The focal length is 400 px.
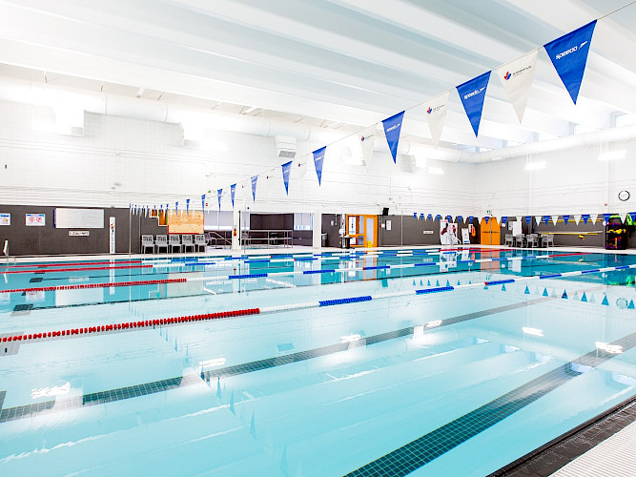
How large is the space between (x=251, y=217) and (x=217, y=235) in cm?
312

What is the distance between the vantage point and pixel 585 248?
17616 millimetres

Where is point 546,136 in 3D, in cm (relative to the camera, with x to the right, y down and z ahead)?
(1122, -496, 1899)

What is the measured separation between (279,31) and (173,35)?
2103 mm

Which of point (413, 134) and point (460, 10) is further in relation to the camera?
point (413, 134)

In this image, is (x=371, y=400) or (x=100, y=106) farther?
(x=100, y=106)

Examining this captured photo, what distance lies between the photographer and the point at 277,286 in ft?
24.4

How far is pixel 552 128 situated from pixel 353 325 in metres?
15.3

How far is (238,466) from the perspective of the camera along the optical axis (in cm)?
182

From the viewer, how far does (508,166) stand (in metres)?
21.0

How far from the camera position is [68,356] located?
3.52 m

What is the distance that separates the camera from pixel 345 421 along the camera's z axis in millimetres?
2234

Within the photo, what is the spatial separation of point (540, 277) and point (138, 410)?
8222 mm

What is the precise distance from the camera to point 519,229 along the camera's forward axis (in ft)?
67.4

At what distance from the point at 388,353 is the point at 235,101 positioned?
32.9 feet

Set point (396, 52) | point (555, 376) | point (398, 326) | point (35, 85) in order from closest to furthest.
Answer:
point (555, 376) < point (398, 326) < point (396, 52) < point (35, 85)

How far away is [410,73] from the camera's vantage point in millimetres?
10238

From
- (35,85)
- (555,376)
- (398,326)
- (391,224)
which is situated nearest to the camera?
(555,376)

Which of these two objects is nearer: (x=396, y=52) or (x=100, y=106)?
(x=396, y=52)

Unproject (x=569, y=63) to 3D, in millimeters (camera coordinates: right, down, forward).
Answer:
(2804, -1945, 4302)

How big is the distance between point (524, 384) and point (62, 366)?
3450 mm

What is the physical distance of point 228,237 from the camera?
24254 mm

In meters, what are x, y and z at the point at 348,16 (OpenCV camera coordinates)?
(0.61, -4.31, 7.77)
